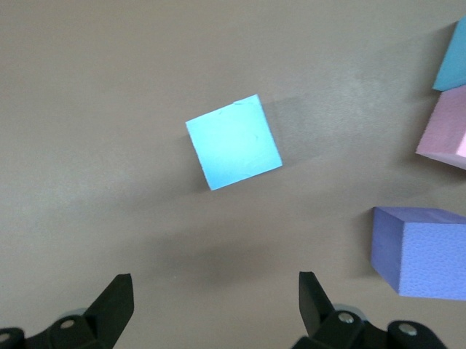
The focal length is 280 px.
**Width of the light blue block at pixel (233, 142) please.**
61 mm

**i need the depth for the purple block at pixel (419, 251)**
219 mm

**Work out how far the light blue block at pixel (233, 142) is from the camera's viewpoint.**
225 mm

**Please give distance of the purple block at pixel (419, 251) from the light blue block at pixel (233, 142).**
169 mm

